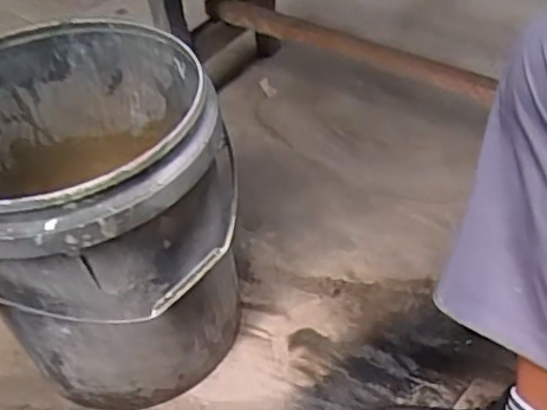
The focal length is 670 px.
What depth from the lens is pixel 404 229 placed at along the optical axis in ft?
3.278

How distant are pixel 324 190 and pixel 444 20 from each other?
56.2 centimetres

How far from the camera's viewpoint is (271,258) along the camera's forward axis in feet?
3.230

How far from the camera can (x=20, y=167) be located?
854 millimetres

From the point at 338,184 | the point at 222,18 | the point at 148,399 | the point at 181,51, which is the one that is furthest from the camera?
the point at 222,18

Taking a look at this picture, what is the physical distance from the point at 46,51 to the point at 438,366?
1.983ft

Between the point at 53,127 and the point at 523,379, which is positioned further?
the point at 53,127

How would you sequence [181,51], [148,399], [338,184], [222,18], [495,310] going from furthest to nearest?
1. [222,18]
2. [338,184]
3. [148,399]
4. [181,51]
5. [495,310]

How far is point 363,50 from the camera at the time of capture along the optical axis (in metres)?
1.055

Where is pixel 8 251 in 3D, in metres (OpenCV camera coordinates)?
(-0.224, 0.040, 0.595)

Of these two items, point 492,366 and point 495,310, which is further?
point 492,366

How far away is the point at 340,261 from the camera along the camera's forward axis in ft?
3.198

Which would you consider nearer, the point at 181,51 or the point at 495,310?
the point at 495,310

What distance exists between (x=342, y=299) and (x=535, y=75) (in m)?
0.494

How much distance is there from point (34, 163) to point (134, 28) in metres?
0.223

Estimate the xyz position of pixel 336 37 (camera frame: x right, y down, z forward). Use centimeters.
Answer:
(10.3, -26.8, 107.7)

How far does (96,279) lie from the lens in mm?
655

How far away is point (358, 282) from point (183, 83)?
0.373 metres

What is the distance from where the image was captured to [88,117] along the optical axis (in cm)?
87.2

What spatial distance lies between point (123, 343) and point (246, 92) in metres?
0.711

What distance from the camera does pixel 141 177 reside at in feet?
1.977

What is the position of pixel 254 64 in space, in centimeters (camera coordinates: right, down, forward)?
(-3.6, -28.8, 139.7)

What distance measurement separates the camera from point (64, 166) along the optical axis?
892mm
